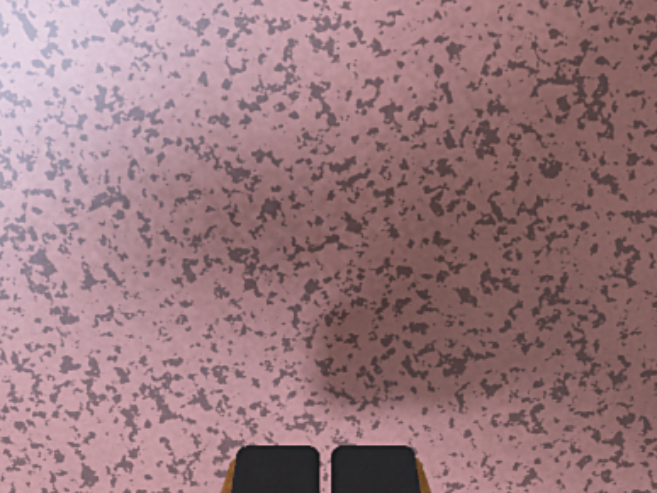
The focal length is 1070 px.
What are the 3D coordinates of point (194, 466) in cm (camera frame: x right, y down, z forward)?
(-1.7, 2.8, 13.6)

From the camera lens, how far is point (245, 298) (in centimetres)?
12.7

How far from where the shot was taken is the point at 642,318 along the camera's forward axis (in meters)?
0.128

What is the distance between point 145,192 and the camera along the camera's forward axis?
122mm

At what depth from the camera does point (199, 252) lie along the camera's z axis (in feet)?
0.410

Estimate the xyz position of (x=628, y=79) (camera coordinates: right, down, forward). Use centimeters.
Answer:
(3.3, -1.8, 11.7)

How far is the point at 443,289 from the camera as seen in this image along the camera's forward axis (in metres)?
0.127

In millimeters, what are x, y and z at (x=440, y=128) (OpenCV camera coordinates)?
(13, -13, 119)

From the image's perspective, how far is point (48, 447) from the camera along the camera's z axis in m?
0.135

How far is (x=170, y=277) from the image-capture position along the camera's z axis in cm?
12.6

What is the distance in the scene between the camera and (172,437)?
13.4cm

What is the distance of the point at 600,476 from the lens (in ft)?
0.446
